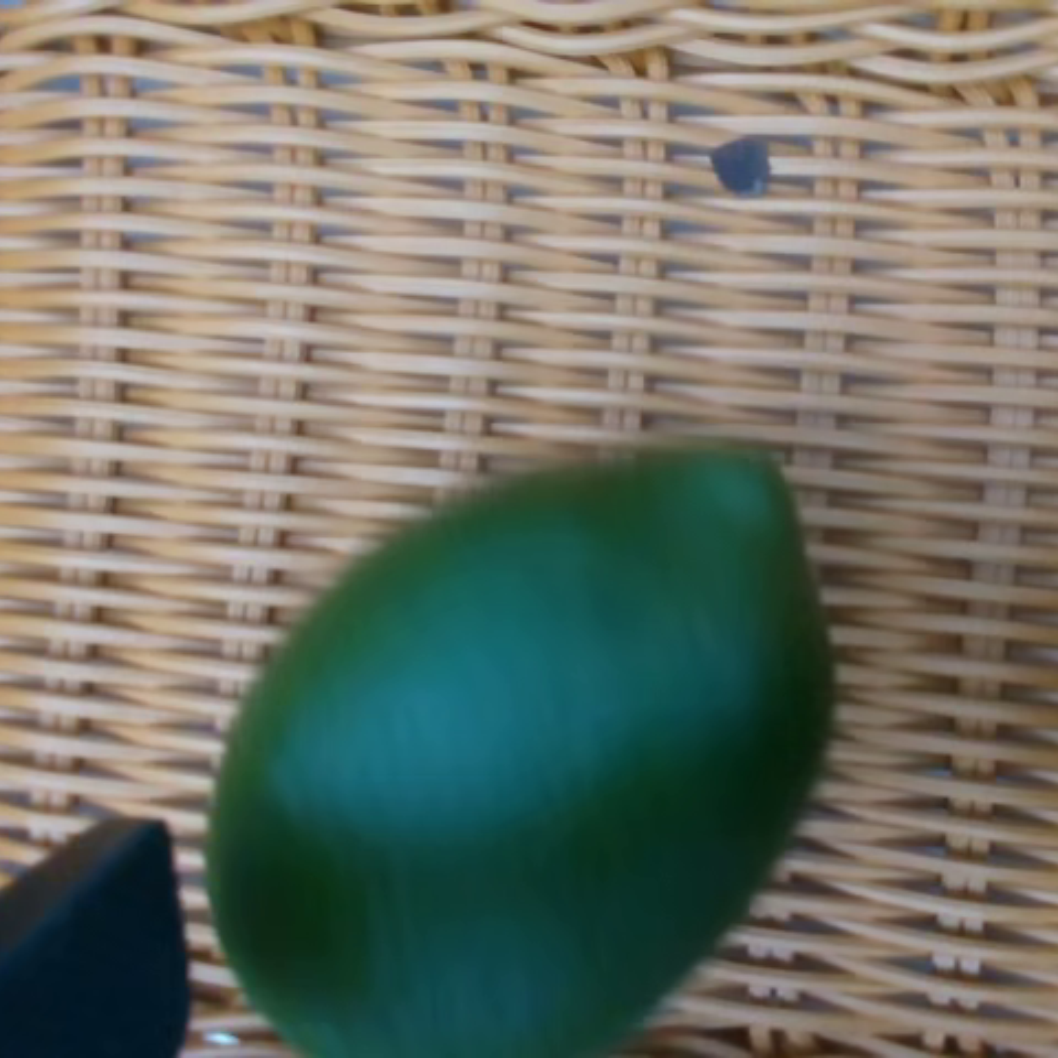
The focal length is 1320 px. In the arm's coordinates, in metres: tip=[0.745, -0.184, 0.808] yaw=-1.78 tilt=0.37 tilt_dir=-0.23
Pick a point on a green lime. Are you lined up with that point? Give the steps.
Green lime: pixel (523, 750)
Where the gripper would land: (687, 849)
Gap right in the image ≈ -0.015 m
Gap up in the image ≈ 0.010 m
Image right, in the arm's axes = (cos(yaw), sin(yaw)) = (cos(-1.78), sin(-1.78)) = (-0.208, -0.978)
Image up, in the arm's axes = (-sin(yaw), cos(yaw)) = (0.978, -0.208)
Move = gap right × image right + gap up × image up = -0.015 × (-0.208, -0.978) + 0.010 × (0.978, -0.208) = (0.013, 0.013) m
Goal = tip + move = (0.745, -0.184) + (0.013, 0.013) = (0.758, -0.171) m
Length of the move = √(0.013² + 0.013²) = 0.018 m
Lined up (within 0.02 m)? 0.018 < 0.02, so yes
